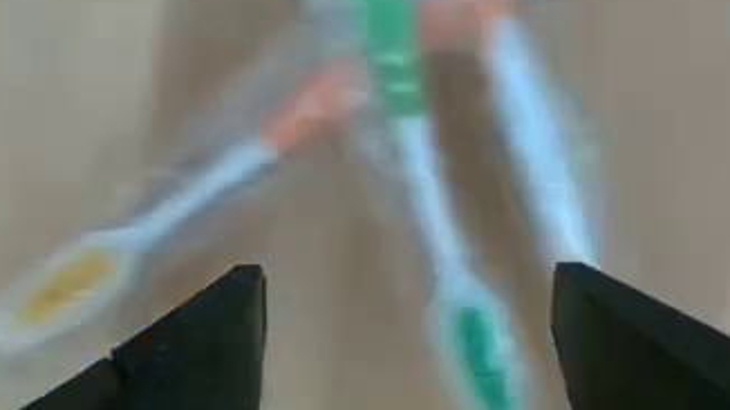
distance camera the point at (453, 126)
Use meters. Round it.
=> Looking through the camera, the point at (453, 126) is about 0.16 meters away.
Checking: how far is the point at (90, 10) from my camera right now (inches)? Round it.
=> The estimated depth of the point at (90, 10) from the camera is 6 inches.
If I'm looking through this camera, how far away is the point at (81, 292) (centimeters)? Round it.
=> The camera sees the point at (81, 292) at a depth of 15 centimeters.
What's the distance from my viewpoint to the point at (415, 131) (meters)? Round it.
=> The point at (415, 131) appears at a camera distance of 0.14 meters.
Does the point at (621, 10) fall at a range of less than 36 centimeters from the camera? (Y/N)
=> Y
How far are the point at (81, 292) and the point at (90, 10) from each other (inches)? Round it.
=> The point at (81, 292) and the point at (90, 10) sit about 2 inches from each other.
